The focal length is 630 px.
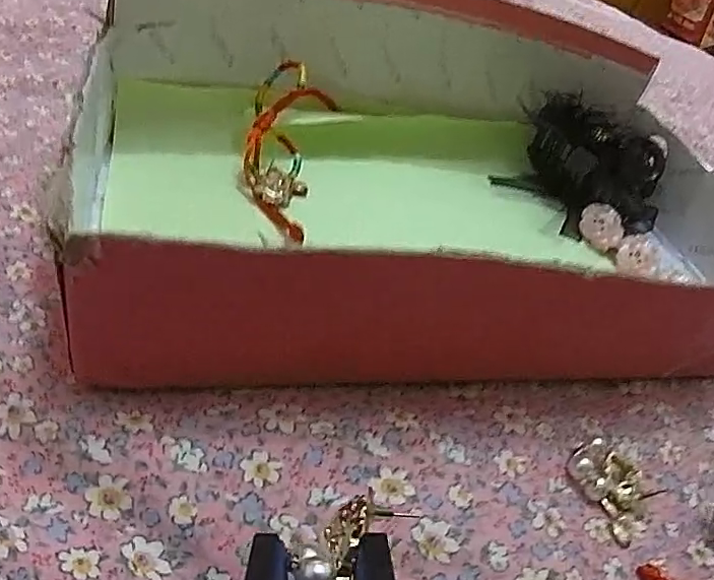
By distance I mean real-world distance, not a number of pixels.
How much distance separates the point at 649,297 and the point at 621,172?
0.428 feet

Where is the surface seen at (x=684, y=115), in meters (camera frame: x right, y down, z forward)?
(0.268, -0.155, 0.454)

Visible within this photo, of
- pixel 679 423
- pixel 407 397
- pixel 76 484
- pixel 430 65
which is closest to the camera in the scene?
pixel 76 484

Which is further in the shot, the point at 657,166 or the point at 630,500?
the point at 657,166

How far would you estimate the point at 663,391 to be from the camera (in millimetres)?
211

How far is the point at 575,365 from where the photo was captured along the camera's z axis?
188 millimetres

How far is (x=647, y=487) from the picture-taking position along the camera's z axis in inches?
6.90

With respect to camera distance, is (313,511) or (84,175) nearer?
(313,511)

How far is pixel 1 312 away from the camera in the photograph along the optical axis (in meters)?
0.160

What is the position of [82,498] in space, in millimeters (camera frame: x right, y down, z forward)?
(-63, 46, 128)

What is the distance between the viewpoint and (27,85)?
0.286 m

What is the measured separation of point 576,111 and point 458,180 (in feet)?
0.253

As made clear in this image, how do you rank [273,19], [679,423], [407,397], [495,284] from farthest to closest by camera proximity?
[273,19] → [679,423] → [407,397] → [495,284]

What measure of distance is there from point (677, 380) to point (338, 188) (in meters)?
0.155

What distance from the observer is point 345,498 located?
0.474 feet

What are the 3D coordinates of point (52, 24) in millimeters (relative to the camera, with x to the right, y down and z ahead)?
(-183, -174, 333)

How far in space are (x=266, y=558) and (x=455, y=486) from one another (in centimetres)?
6.8

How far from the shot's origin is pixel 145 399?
151 millimetres

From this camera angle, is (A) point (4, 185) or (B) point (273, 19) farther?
(B) point (273, 19)

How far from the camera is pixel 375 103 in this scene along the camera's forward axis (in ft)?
0.959

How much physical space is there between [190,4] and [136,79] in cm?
4.2

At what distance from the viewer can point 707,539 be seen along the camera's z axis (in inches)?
6.48

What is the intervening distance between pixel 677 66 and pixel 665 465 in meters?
0.496
